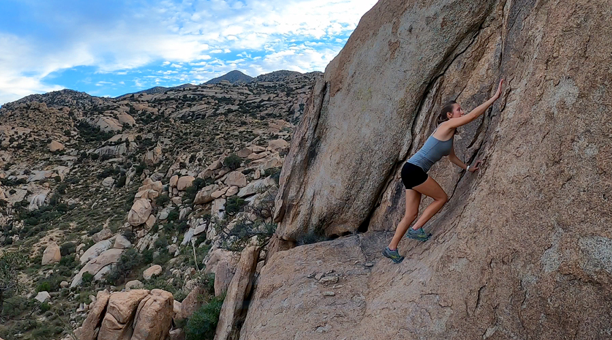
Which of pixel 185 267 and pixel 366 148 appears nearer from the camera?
pixel 366 148

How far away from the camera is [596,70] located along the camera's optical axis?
8.65 feet

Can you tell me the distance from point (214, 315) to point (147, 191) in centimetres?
1995

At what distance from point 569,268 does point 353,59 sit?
5.28 metres

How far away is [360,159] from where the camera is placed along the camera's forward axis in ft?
20.7

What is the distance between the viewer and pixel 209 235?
18.7m

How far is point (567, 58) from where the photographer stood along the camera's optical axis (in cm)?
288

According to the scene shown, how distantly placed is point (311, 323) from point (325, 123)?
4228 millimetres

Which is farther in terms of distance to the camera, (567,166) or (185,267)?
(185,267)

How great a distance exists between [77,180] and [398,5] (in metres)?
35.7

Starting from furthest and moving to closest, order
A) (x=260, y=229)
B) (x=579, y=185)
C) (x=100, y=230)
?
1. (x=100, y=230)
2. (x=260, y=229)
3. (x=579, y=185)

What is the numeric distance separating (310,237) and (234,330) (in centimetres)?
250

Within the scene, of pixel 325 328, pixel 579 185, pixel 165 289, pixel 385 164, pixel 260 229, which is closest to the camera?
pixel 579 185

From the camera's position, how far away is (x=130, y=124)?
46.2 metres

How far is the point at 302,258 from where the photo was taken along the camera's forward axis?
6246 mm

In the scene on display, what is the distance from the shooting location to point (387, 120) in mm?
5910

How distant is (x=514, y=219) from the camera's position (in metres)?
3.00

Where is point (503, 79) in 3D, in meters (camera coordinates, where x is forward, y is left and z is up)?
(3.99, -2.37, 1.08)

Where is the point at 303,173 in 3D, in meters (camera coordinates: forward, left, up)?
(7.87, 0.06, -0.09)

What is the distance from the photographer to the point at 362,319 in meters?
4.11

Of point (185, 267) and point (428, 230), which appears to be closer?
point (428, 230)

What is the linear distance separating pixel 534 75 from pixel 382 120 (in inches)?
114

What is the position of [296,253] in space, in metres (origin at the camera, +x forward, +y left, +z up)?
(6.54, 0.19, -1.65)
